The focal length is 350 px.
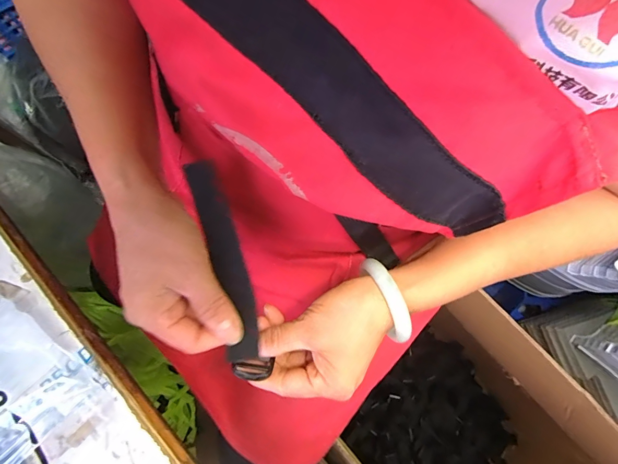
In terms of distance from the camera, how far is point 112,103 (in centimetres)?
25.5

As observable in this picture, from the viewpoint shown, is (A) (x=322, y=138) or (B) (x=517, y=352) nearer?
(A) (x=322, y=138)

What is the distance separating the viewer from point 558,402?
62.1cm

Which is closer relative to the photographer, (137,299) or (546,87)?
(546,87)

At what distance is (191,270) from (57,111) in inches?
26.58

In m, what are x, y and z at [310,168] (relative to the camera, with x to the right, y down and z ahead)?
(0.001, -0.038, 0.213)

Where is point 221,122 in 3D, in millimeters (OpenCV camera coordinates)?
(-54, -67, 217)

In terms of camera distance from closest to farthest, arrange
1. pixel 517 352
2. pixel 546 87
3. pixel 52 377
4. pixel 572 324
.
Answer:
pixel 546 87 < pixel 52 377 < pixel 517 352 < pixel 572 324

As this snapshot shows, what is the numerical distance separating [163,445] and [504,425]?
0.952m

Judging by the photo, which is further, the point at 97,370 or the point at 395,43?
the point at 97,370

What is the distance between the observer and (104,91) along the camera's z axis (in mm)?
254

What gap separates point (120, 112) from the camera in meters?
0.256

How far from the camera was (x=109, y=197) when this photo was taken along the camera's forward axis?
0.766 ft

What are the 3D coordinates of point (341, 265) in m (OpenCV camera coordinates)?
(0.031, 0.032, 0.344)

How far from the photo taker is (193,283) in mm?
232

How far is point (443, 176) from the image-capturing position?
0.197 m

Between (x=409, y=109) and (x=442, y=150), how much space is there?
28 mm

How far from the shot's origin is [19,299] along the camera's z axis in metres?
0.327

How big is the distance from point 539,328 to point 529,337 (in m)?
0.234

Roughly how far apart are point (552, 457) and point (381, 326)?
859 mm

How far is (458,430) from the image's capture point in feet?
2.601

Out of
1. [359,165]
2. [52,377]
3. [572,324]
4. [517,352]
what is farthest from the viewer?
[572,324]

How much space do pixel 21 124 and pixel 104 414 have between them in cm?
76.0
